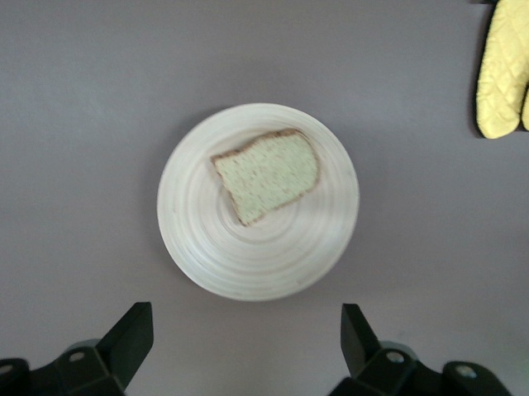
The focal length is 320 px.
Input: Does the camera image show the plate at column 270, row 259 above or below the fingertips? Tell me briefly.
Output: In the camera image, the plate at column 270, row 259 is above the fingertips.
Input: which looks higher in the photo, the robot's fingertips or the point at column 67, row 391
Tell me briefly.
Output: In the photo, the robot's fingertips appear higher than the point at column 67, row 391.
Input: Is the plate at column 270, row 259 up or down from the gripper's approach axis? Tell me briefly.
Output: The gripper should go down.
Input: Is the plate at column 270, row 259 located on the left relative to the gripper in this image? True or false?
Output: false
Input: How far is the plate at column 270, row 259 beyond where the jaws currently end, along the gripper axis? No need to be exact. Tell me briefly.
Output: Around 35 cm to go.
